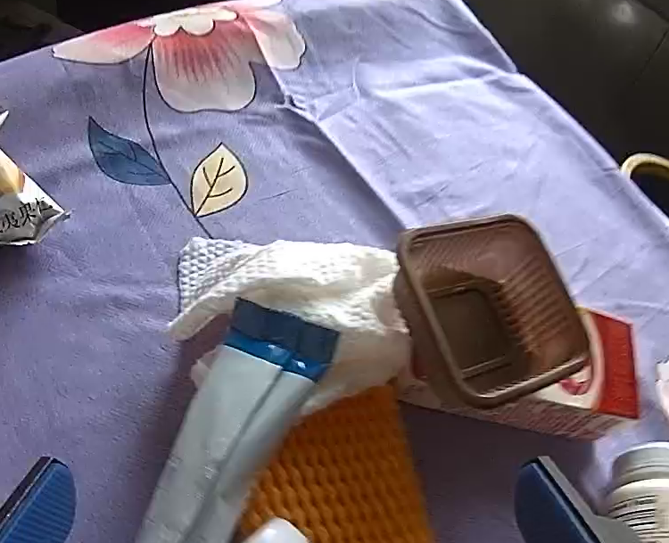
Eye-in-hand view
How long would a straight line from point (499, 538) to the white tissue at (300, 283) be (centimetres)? 13.5 centimetres
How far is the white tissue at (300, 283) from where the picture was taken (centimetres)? 19.6 centimetres
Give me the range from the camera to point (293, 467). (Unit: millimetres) 186 millimetres
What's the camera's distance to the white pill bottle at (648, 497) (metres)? 0.189 metres
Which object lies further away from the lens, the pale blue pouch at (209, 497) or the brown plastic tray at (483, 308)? The brown plastic tray
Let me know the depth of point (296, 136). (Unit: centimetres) 31.3 centimetres
